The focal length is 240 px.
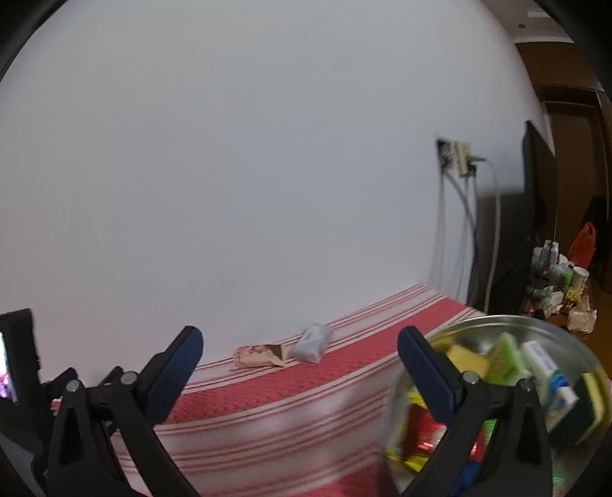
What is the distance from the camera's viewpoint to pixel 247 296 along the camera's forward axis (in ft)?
1.014

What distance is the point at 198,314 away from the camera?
0.946 ft

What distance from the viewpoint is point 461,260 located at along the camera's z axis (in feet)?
1.655

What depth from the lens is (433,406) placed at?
64 millimetres

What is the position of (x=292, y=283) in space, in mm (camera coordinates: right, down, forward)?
(-8, 32, 331)

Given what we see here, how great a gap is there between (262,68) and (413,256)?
41.1 cm

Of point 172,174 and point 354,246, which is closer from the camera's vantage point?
point 172,174

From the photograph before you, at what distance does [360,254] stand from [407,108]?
0.966ft

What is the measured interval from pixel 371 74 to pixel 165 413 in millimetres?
476

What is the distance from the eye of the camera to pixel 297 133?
0.280 metres

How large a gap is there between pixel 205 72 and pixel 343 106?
0.204 metres

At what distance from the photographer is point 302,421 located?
20.4 cm

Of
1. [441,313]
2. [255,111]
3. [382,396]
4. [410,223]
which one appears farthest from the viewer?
[410,223]

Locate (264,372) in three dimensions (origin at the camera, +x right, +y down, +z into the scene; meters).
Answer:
(-0.044, 0.146, 0.282)

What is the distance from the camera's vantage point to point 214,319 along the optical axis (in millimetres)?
298

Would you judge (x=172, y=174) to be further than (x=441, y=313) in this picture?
No

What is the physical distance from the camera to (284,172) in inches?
11.31

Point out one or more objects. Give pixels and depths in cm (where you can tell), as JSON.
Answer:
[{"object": "wall socket", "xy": [457, 157], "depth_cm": 41.7}, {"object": "lit screen", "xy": [4, 376]}, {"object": "pale grey pouch", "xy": [312, 343], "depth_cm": 29.7}, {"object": "metal bowl", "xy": [478, 325], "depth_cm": 20.4}]
